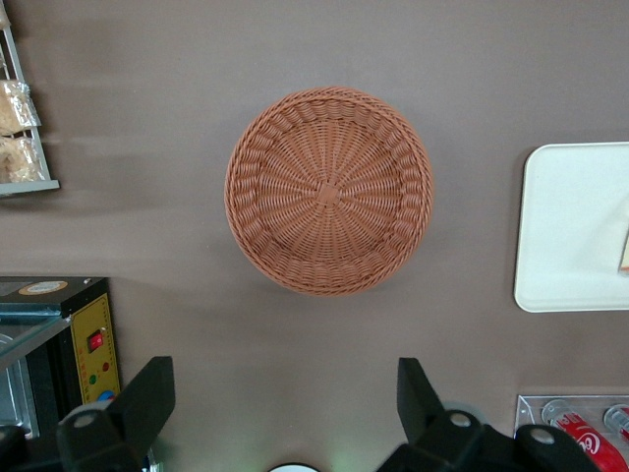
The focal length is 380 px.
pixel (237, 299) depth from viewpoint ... 62.9 centimetres.
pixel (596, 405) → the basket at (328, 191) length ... 59.3 centimetres.
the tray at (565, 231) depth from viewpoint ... 59.2 centimetres.
